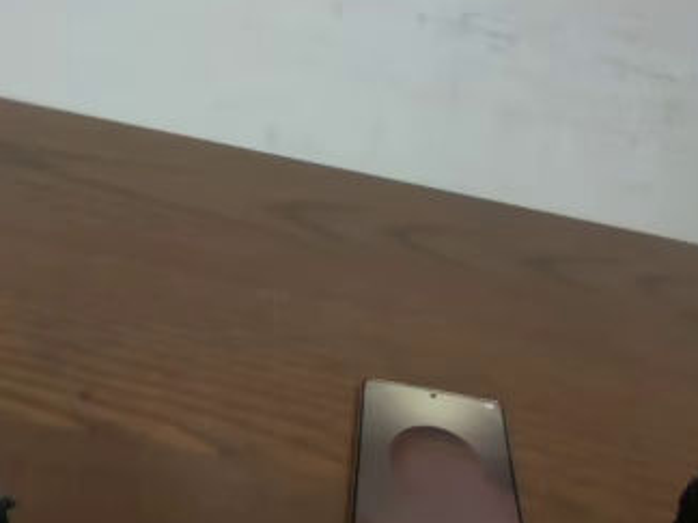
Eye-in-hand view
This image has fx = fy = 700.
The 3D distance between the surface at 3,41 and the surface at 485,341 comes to 451 mm.
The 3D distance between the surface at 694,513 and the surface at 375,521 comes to 213 mm.
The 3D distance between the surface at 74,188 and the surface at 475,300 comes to 288 mm.
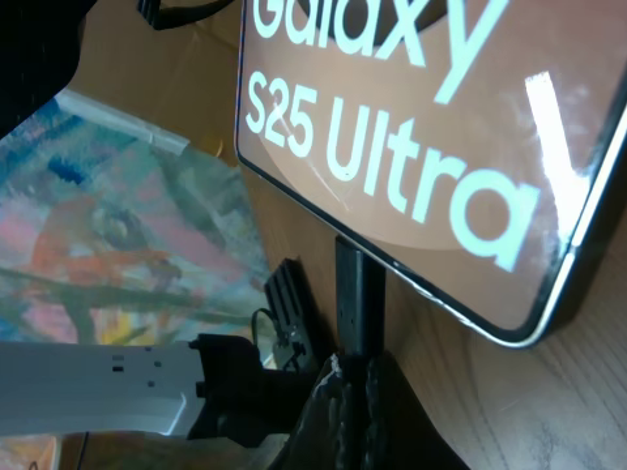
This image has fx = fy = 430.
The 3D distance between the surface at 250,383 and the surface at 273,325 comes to 159 mm.
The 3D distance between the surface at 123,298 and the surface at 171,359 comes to 792 mm.
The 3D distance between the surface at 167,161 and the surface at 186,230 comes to 184 mm.
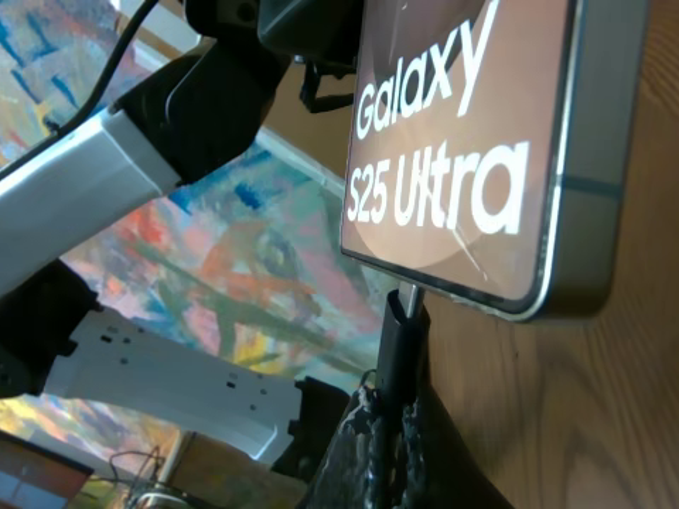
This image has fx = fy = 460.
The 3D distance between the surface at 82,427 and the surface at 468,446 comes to 1540 mm.
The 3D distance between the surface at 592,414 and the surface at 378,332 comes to 837 mm.
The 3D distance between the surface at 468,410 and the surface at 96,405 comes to 1394 mm.
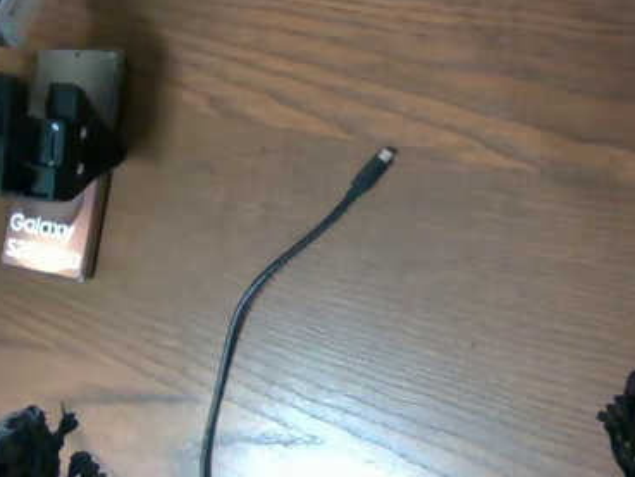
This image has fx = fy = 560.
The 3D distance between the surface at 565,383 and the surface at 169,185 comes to 266 mm.
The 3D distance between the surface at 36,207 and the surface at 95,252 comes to 50 mm.
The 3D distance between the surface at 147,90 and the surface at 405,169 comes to 188 mm.
